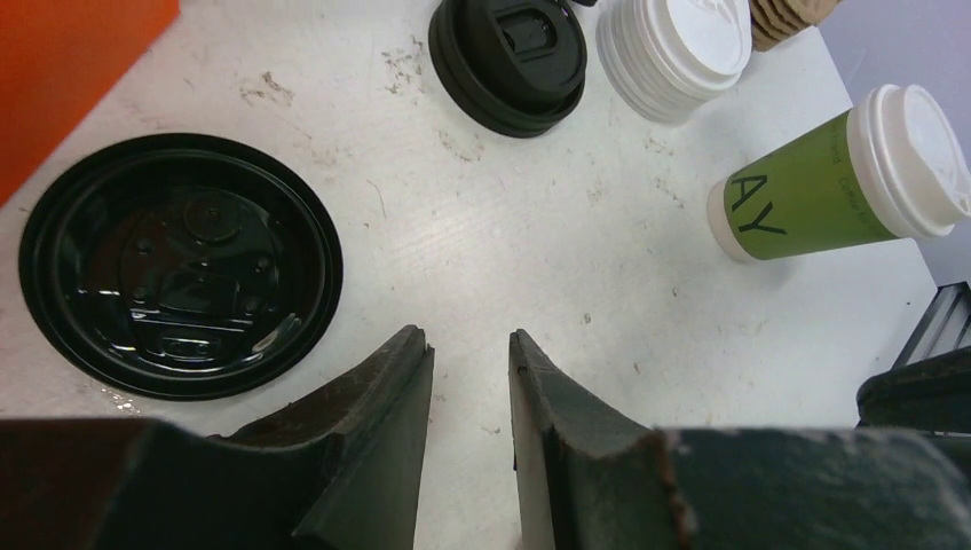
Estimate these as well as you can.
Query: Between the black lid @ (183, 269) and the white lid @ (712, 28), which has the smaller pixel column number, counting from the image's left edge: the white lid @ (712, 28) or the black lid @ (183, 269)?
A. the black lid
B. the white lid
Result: A.
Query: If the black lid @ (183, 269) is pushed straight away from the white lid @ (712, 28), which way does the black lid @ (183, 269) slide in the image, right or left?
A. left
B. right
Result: A.
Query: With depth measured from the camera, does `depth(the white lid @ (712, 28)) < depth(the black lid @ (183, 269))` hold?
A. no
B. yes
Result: A.
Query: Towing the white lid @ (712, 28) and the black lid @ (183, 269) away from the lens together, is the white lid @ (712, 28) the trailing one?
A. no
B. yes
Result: A.
